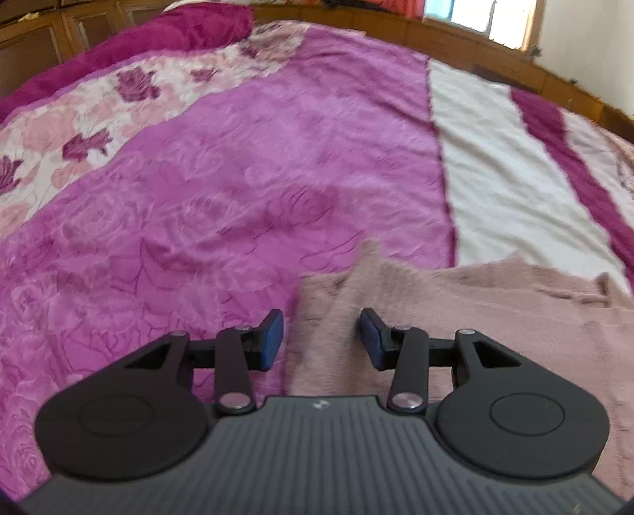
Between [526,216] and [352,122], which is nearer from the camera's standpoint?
[526,216]

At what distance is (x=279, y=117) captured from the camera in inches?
16.51

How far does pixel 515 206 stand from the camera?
0.315 metres

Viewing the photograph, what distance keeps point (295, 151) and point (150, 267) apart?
214mm

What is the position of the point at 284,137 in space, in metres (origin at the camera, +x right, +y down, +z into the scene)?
(-0.047, -0.139, 0.365)

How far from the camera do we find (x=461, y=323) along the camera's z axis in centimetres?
18.0

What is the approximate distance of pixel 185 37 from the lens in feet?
2.112

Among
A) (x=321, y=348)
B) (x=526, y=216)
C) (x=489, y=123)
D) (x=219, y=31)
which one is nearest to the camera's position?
(x=321, y=348)

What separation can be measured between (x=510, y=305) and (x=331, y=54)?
0.798 m

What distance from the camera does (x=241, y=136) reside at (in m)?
0.352

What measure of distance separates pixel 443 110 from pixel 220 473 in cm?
67.0

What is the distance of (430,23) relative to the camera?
165.0 centimetres

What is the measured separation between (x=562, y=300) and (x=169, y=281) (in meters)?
0.329

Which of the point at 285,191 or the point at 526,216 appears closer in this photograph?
the point at 285,191

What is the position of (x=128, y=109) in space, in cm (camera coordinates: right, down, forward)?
(-34.8, -24.2, 40.8)

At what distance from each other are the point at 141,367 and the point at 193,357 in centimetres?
1.9

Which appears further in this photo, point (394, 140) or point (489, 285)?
point (394, 140)

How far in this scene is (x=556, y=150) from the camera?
0.536 meters

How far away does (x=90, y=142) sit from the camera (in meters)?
0.315

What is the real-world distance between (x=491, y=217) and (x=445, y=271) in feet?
0.436

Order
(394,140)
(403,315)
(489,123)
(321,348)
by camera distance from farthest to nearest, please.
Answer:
1. (489,123)
2. (394,140)
3. (403,315)
4. (321,348)

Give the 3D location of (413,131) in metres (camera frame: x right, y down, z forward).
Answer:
(0.154, -0.186, 0.447)

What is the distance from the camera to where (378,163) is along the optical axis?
35.0cm
